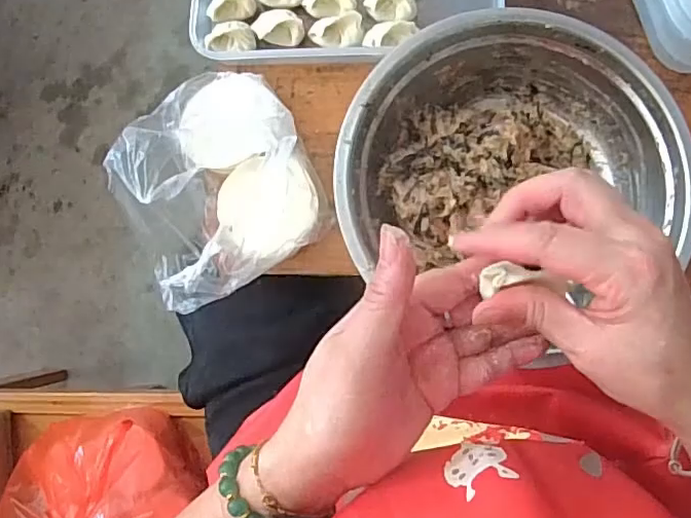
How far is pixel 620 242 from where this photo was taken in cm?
24.8

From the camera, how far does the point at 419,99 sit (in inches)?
18.68

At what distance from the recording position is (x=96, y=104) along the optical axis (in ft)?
3.801

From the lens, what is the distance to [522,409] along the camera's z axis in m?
0.444

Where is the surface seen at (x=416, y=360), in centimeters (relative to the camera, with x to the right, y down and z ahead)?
(3.5, 5.0, 30.7)

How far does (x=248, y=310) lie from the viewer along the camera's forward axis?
1.721ft

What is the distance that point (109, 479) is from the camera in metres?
0.539

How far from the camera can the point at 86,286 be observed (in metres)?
1.117

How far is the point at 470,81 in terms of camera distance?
1.565 feet

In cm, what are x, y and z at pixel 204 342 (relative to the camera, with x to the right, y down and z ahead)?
(-12.5, 7.1, 54.8)

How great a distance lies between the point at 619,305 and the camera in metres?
0.244

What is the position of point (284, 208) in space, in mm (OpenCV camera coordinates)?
(-42, -36, 442)
